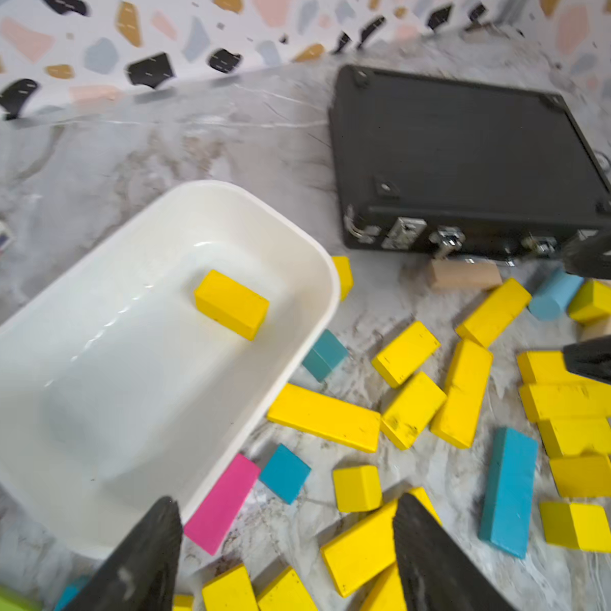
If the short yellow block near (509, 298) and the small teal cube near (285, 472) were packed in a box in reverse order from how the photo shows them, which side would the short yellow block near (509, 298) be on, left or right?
left
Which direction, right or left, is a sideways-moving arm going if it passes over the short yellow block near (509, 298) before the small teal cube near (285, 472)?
left
